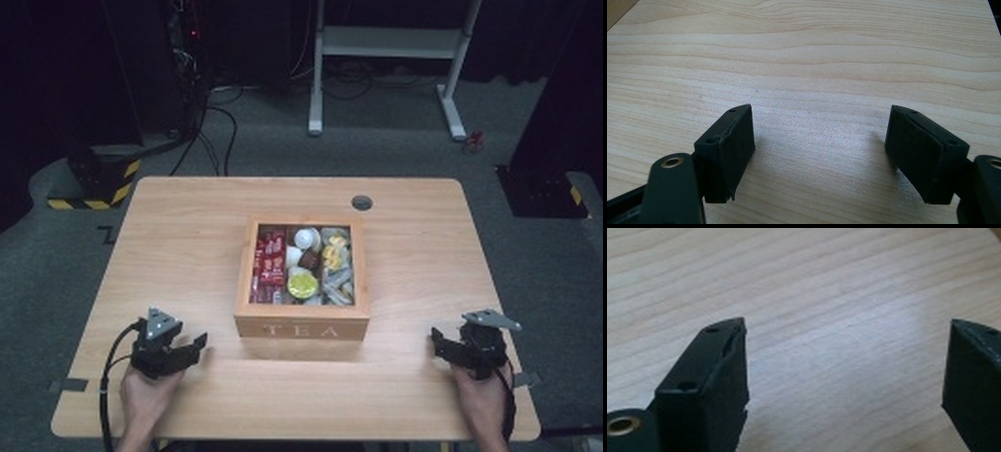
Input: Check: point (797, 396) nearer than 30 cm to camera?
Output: Yes.
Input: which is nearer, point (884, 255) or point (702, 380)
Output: Point (702, 380), by the look of it.
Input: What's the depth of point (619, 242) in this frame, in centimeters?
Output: That's 14.8 cm.
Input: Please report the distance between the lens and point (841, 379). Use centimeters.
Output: Approximately 12.5 cm.
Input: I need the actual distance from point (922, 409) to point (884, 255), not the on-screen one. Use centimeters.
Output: The distance is about 5.8 cm.
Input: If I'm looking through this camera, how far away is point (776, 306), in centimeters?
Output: It's about 13.6 cm away.
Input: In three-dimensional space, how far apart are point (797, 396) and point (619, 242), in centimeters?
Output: Around 8.7 cm.
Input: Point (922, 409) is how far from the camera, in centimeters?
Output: Estimated at 12.1 cm.
